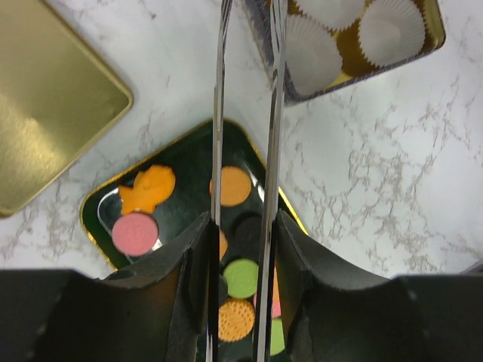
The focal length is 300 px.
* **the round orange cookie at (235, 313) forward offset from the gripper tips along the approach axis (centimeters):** 1.4
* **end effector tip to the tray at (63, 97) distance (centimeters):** 24.1
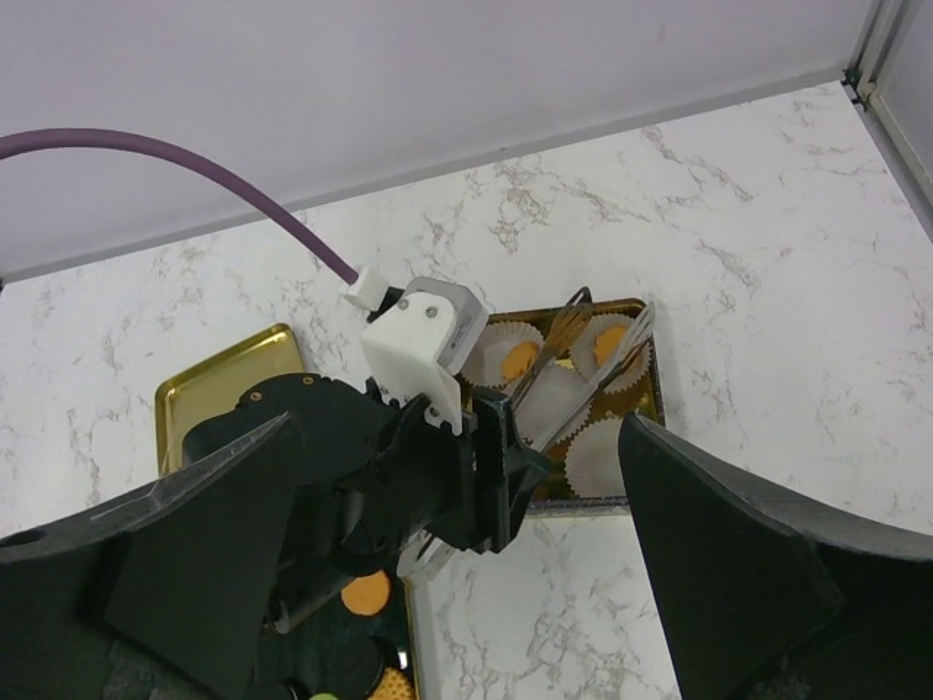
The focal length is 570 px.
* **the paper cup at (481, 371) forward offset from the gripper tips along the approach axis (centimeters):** 25.2
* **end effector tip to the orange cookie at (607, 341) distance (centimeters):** 36.6
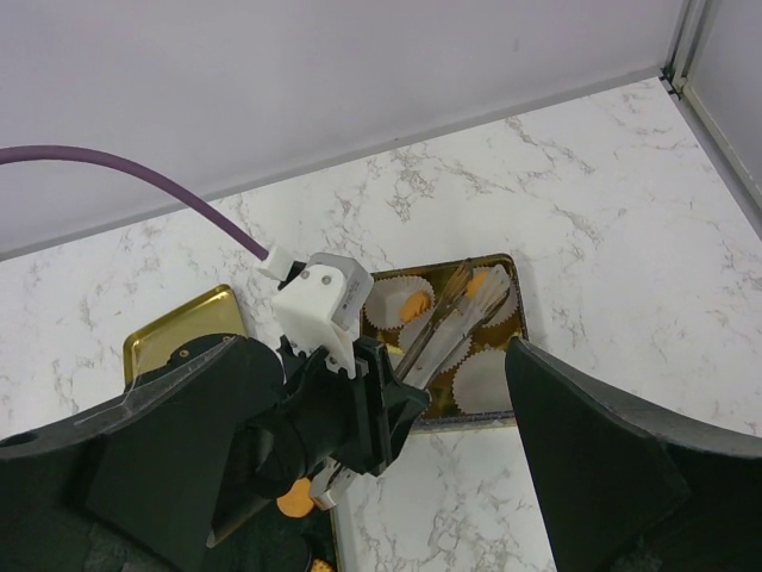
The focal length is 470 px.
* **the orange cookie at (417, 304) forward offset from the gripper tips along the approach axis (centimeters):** 23.9
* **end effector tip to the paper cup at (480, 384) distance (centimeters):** 33.5
